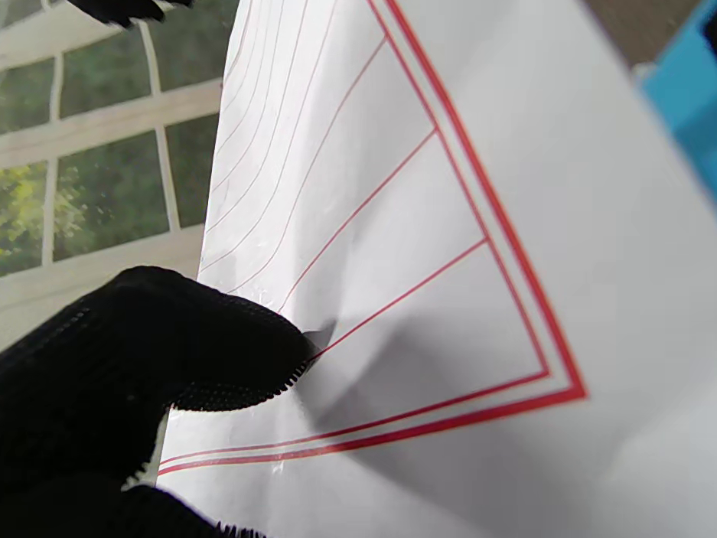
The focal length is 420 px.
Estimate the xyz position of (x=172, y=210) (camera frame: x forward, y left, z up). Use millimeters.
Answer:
(574, 260, 82)

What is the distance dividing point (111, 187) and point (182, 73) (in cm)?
23.9

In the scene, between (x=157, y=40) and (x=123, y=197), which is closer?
(x=123, y=197)

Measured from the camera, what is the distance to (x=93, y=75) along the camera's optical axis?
2.312ft

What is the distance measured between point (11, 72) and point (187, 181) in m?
0.46

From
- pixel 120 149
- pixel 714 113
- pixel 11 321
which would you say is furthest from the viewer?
pixel 120 149

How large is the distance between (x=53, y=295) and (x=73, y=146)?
253 millimetres

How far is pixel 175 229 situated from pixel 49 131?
317mm

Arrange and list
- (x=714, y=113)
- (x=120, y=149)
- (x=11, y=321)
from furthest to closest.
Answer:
(x=120, y=149) > (x=11, y=321) > (x=714, y=113)

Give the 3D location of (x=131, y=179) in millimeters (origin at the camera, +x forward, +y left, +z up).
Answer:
(600, 333, 131)

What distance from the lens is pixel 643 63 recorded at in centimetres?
26.0

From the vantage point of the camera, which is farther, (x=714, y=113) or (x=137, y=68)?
(x=137, y=68)

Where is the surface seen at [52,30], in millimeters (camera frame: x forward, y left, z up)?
(765, 577, 449)

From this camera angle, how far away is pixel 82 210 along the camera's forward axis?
58.4cm

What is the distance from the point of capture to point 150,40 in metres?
0.73

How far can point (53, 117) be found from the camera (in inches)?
26.30

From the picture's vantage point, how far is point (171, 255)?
0.55 meters

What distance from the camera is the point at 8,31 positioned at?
77.5 cm

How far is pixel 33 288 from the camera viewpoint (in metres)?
0.54

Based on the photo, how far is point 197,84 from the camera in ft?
2.22

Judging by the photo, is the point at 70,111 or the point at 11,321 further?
the point at 70,111

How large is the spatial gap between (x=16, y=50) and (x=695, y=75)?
3.337ft

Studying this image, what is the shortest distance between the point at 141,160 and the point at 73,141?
0.434 feet
